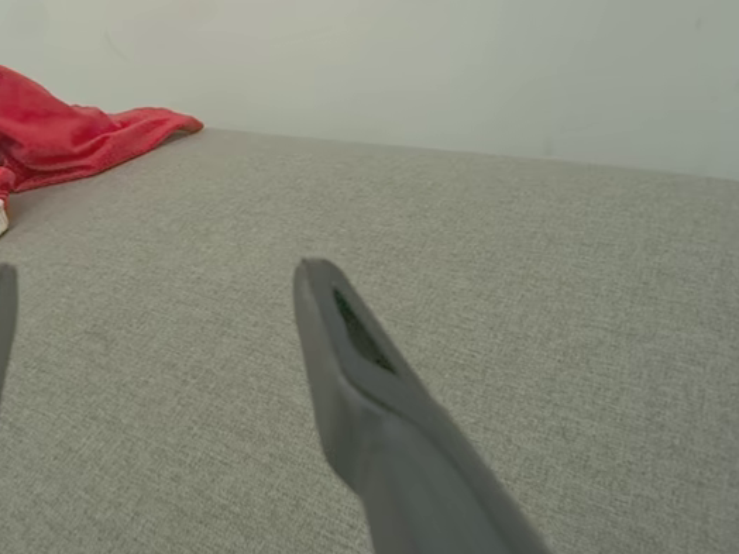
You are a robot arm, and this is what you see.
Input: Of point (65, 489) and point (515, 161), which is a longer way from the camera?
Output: Point (515, 161).
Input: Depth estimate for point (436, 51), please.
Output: 613 mm.
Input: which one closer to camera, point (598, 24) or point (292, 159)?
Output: Point (292, 159).
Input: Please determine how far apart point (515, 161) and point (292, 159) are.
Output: 127 mm.
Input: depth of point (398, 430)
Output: 84 mm.
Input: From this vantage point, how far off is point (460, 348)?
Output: 268 mm.
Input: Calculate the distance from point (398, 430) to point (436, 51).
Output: 571 mm.
